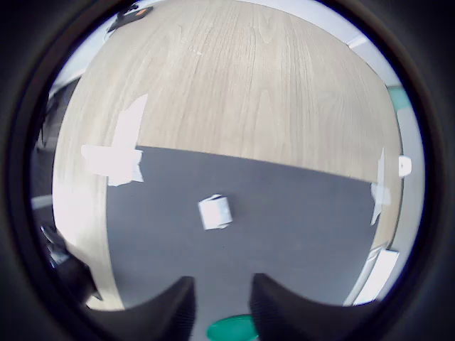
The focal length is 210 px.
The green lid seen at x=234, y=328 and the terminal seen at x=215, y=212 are 18.2 cm apart.
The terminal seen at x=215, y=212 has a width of 2.6 cm.
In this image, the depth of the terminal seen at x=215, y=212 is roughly 17.4 cm.
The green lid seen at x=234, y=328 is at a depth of 18.4 cm.
